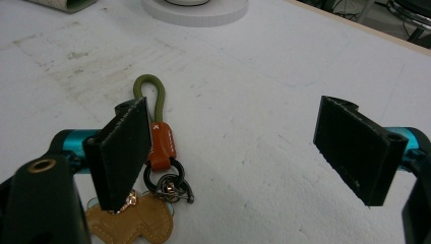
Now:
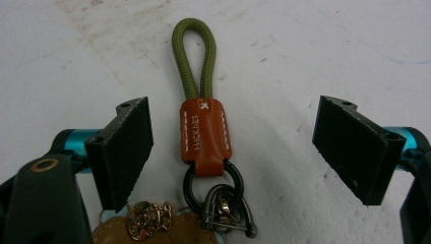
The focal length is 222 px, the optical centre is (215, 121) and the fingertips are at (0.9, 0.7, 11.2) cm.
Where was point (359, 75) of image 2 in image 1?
[265, 97]
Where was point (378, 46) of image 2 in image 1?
[278, 77]
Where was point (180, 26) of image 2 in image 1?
[139, 80]
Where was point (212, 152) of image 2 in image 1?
[161, 153]
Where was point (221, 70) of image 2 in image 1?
[169, 105]
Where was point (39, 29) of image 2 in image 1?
[37, 94]
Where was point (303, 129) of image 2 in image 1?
[227, 135]
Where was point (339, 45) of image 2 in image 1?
[251, 80]
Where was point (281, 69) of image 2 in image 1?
[211, 100]
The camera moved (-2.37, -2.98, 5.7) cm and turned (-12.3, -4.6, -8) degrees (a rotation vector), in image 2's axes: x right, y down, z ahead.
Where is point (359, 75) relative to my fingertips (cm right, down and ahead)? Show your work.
In image 1: (265, 97)
Lens distortion: small
With the camera's turn undone = (265, 97) rotated by (12.3, 4.6, 8) degrees = (293, 55)
Parallax in x = 293 - 359 = -66 px
Pixels from centre = 293 - 215 = 78 px
Depth = (focal length × move right - pixels from centre × move ahead) / parallax = (222 × (-2.37) - 78 × 5.7) / (-66) = (-526.14 - 444.6) / (-66) = -970.74 / (-66) = 14.7 cm
Right of the camera ≈ 9.7 cm
Down from the camera ≈ -3.1 cm
From the fingertips = (right, down, depth) - fingertips = (9.7, -3.1, 14.7) - (0.9, 0.7, 11.2) = (8.8, -3.8, 3.5) cm
Between the fingers? no
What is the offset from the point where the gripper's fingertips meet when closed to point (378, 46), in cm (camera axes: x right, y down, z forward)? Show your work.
In image 1: (278, 77)
Lens distortion: small
With the camera's turn undone = (278, 77) rotated by (12.3, 4.6, 8) degrees = (312, 34)
Parallax in x = 312 - 378 = -66 px
Pixels from centre = 312 - 215 = 97 px
Depth = (focal length × move right - pixels from centre × move ahead) / parallax = (222 × (-2.37) - 97 × 5.7) / (-66) = (-526.14 - 552.9) / (-66) = -1079.04 / (-66) = 16.3 cm
Right of the camera ≈ 12.1 cm
Down from the camera ≈ -5.6 cm
From the fingertips = (right, down, depth) - fingertips = (12.1, -5.6, 16.3) - (0.9, 0.7, 11.2) = (11.2, -6.3, 5.1) cm
Between the fingers? no
